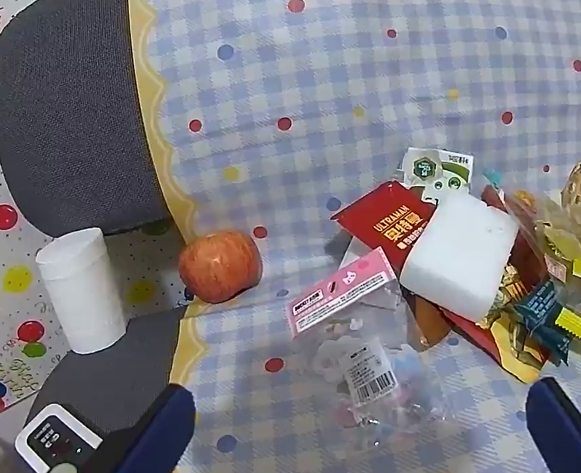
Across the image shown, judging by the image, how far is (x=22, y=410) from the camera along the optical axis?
551 millimetres

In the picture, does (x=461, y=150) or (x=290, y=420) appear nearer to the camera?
(x=290, y=420)

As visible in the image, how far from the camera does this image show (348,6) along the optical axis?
0.345 m

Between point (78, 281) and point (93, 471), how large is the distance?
0.314 metres

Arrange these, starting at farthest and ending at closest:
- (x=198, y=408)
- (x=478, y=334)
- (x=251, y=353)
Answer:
(x=251, y=353) → (x=198, y=408) → (x=478, y=334)

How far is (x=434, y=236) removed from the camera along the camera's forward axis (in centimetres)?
29.0

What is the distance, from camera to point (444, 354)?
0.274m

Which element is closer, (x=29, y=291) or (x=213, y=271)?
(x=213, y=271)

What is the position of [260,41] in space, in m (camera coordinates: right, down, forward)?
(-0.033, -0.178, 0.352)

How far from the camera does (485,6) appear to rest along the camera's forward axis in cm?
36.1

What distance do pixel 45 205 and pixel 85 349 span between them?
0.500 feet

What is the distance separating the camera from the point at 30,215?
0.382 metres

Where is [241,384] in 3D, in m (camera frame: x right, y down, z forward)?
(-0.041, 0.114, 0.308)

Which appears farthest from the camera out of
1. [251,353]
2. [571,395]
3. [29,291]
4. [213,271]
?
[29,291]

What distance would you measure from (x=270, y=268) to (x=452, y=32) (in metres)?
0.320

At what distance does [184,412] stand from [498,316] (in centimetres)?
25.3

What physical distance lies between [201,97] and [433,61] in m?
0.230

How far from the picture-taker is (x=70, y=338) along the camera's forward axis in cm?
36.1

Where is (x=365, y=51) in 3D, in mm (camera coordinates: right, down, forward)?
(65, -177, 361)

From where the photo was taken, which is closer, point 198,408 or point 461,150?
point 198,408

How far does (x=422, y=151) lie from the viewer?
0.376 metres

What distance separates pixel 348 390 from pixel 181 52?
1.061ft

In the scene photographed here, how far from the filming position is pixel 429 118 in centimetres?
39.8
